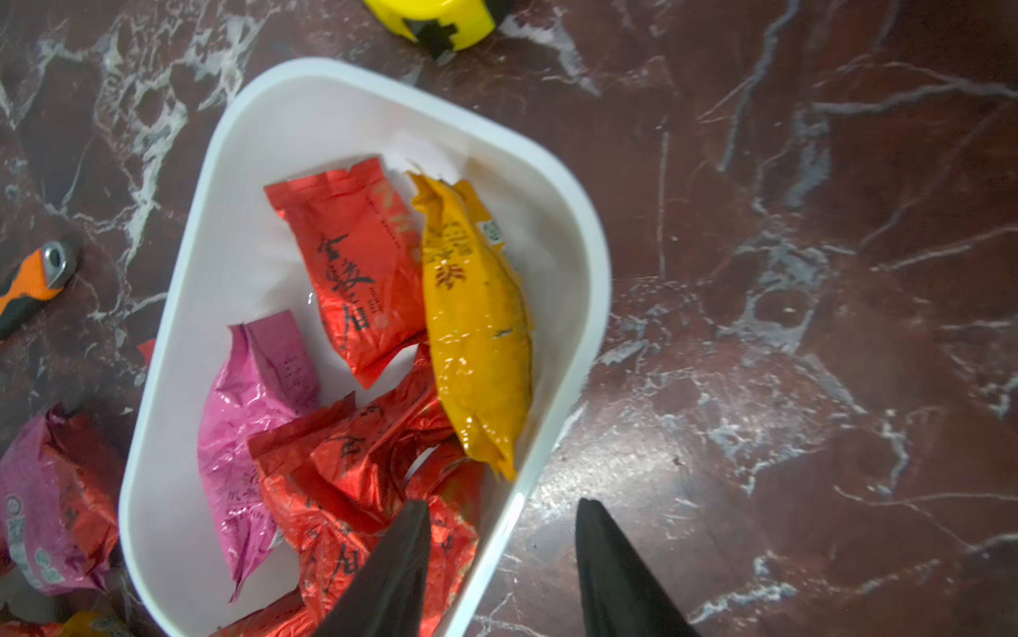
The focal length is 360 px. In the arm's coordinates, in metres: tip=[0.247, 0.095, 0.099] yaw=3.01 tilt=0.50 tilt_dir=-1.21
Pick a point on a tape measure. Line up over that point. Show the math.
Tape measure: at (447, 25)
Going straight down, the gripper lands at: (520, 477)
Offset right in the image ~ -0.040 m
Offset up in the image ~ 0.166 m
Image right, in the arm's axes = (cos(yaw), sin(yaw)) = (cos(3.01), sin(3.01)) = (-0.991, 0.131)
Image up, in the arm's axes = (-sin(yaw), cos(yaw)) = (-0.131, -0.991)
Move = offset right * image right + offset up * image up = -0.040 * (-0.991, 0.131) + 0.166 * (-0.131, -0.991) = (0.018, -0.170) m
Target = tip + move = (0.247, 0.095) + (0.018, -0.170) = (0.265, -0.075) m
Distance to move = sqrt(0.018**2 + (-0.170)**2) = 0.171 m
Lined up already (within 0.02 m)? 0.171 >= 0.02, so no
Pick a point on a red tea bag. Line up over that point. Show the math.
Red tea bag: at (344, 213)
Going straight down, the gripper lands at: (520, 477)
Offset right in the image ~ -0.092 m
Offset up in the image ~ 0.093 m
Image right, in the arm's axes = (cos(yaw), sin(yaw)) = (cos(3.01), sin(3.01)) = (-0.991, 0.131)
Image up, in the arm's axes = (-sin(yaw), cos(yaw)) = (-0.131, -0.991)
Move = offset right * image right + offset up * image up = -0.092 * (-0.991, 0.131) + 0.093 * (-0.131, -0.991) = (0.079, -0.104) m
Target = tip + move = (0.247, 0.095) + (0.079, -0.104) = (0.326, -0.009) m
Distance to move = sqrt(0.079**2 + (-0.104)**2) = 0.131 m
Lined up already (within 0.02 m)? 0.131 >= 0.02, so no
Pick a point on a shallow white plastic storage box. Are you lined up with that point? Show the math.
Shallow white plastic storage box: at (319, 115)
Going straight down, the gripper lands at: (520, 477)
Offset right in the image ~ -0.085 m
Offset up in the image ~ 0.124 m
Image right, in the arm's axes = (cos(yaw), sin(yaw)) = (cos(3.01), sin(3.01)) = (-0.991, 0.131)
Image up, in the arm's axes = (-sin(yaw), cos(yaw)) = (-0.131, -0.991)
Move = offset right * image right + offset up * image up = -0.085 * (-0.991, 0.131) + 0.124 * (-0.131, -0.991) = (0.068, -0.134) m
Target = tip + move = (0.247, 0.095) + (0.068, -0.134) = (0.315, -0.039) m
Distance to move = sqrt(0.068**2 + (-0.134)**2) = 0.150 m
Lined up (within 0.02 m)? 0.150 >= 0.02, so no
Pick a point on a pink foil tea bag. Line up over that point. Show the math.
Pink foil tea bag: at (263, 392)
Going straight down, the gripper lands at: (520, 477)
Offset right in the image ~ -0.118 m
Offset up in the image ~ 0.017 m
Image right, in the arm's axes = (cos(yaw), sin(yaw)) = (cos(3.01), sin(3.01)) = (-0.991, 0.131)
Image up, in the arm's axes = (-sin(yaw), cos(yaw)) = (-0.131, -0.991)
Move = offset right * image right + offset up * image up = -0.118 * (-0.991, 0.131) + 0.017 * (-0.131, -0.991) = (0.115, -0.032) m
Target = tip + move = (0.247, 0.095) + (0.115, -0.032) = (0.362, 0.063) m
Distance to move = sqrt(0.115**2 + (-0.032)**2) = 0.119 m
Lined up already (within 0.02 m)? 0.119 >= 0.02, so no
